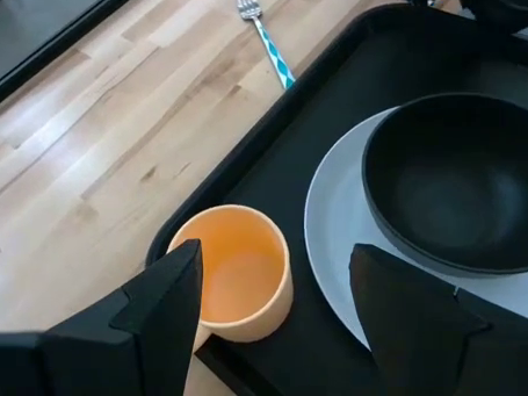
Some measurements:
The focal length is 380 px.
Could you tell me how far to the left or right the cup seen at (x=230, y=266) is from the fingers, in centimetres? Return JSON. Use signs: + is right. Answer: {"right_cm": -2}
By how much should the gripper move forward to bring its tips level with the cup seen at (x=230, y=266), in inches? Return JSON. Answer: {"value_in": 8}
